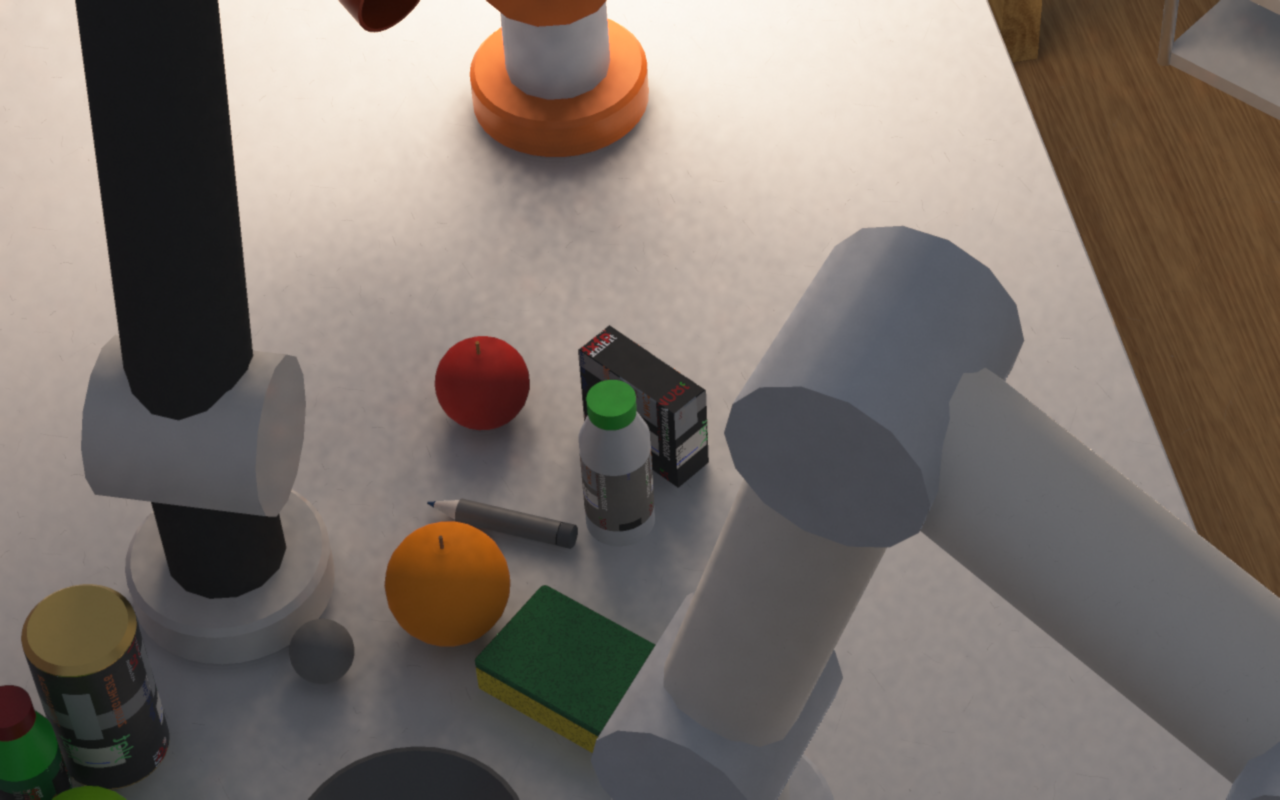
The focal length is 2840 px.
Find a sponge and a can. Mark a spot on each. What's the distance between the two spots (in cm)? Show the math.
Sponge: at (562, 665), depth ≈ 170.4 cm
Can: at (96, 685), depth ≈ 161.3 cm
Offset across the image ≈ 26.2 cm
Depth offset = 170.4 - 161.3 = 9.1 cm
Straight-line distance = sqrt(offset across the image^2 + depth offset^2) = sqrt(26.2^2 + 9.1^2) = 27.7 cm
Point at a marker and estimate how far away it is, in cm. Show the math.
Pixel: (509, 522)
Edges: (427, 502), (576, 537)
Apparent span = sqrt((576 - 427)^2 + (537 - 502)^2) = 153 px
Actual span ≈ 10.2 cm
Depth = focal length * actual span / apparent span = 2840 * 10.2 / 153 = 189.3 cm
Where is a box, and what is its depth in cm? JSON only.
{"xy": [656, 401], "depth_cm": 178.4}
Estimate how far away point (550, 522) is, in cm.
179.5
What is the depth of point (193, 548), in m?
1.71
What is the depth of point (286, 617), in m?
1.74
